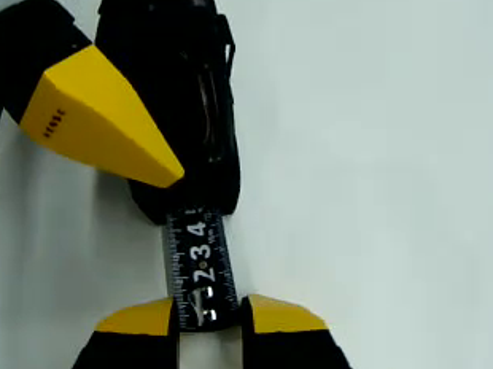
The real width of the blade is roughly 1 in.
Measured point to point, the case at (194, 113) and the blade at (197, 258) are 2 in apart.
